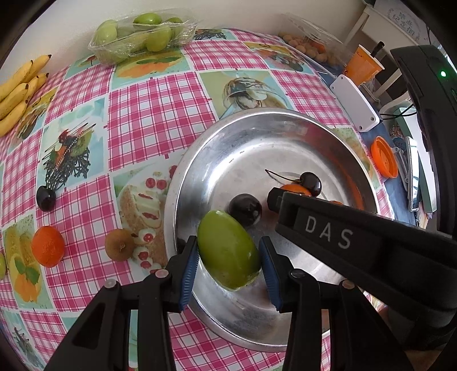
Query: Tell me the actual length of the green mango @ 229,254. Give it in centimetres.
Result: 5.2
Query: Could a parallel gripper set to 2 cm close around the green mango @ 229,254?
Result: No
